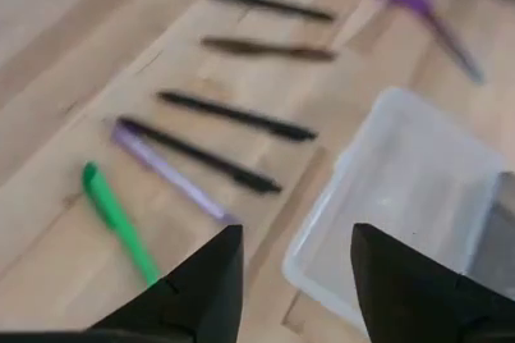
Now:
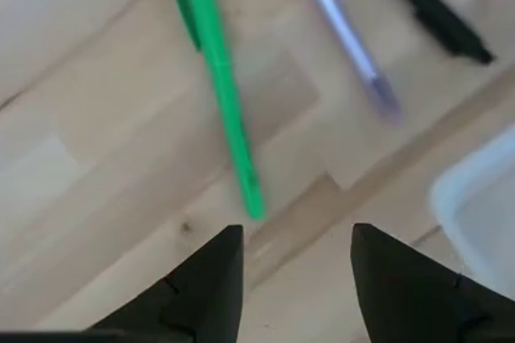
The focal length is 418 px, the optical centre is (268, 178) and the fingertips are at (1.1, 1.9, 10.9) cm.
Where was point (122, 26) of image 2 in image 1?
[54, 230]
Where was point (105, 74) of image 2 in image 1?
[47, 264]
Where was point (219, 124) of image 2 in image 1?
[136, 273]
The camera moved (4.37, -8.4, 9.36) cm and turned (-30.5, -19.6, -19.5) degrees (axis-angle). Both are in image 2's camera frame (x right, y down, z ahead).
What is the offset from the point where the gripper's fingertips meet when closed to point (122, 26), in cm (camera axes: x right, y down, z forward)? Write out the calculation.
Same point in image 1: (54, 230)
Lens distortion: small
With the camera's turn undone = (54, 230) rotated by (30.5, 19.6, 19.5) degrees = (233, -48)
Parallax in x = 233 - 122 = 111 px
Pixels from centre = 233 - 268 = -35 px
Depth = (focal length · move right - pixels from centre · move ahead) / parallax = (418 · 4.37 - (-35) · 9.36) / 111 = (1826.66 - (-327.6)) / 111 = 2154.26 / 111 = 19.4 cm
Right of the camera = (x - centre x) · depth / focal length = (122 - 268) · 19.4 / 418 = -6.8 cm
Down from the camera = (y - centre y) · depth / focal length = (26 - 178) · 19.4 / 418 = -7.1 cm
Offset = (right, down, depth) - fingertips = (-6.8, -7.1, 19.4) - (1.1, 1.9, 10.9) = (-7.9, -9.0, 8.5) cm
Between the fingers? no
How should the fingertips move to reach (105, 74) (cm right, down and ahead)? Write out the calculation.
Same point in image 1: (47, 264)
Lens distortion: small
With the camera's turn undone = (47, 264) rotated by (30.5, 19.6, 19.5) degrees = (221, -14)
Parallax in x = 221 - 105 = 116 px
Pixels from centre = 221 - 268 = -47 px
Depth = (focal length · move right - pixels from centre · move ahead) / parallax = (418 · 4.37 - (-47) · 9.36) / 116 = (1826.66 - (-439.92)) / 116 = 2266.58 / 116 = 19.5 cm
Right of the camera = (x - centre x) · depth / focal length = (105 - 268) · 19.5 / 418 = -7.6 cm
Down from the camera = (y - centre y) · depth / focal length = (74 - 178) · 19.5 / 418 = -4.9 cm
Offset = (right, down, depth) - fingertips = (-7.6, -4.9, 19.5) - (1.1, 1.9, 10.9) = (-8.7, -6.8, 8.6) cm
Between the fingers? no
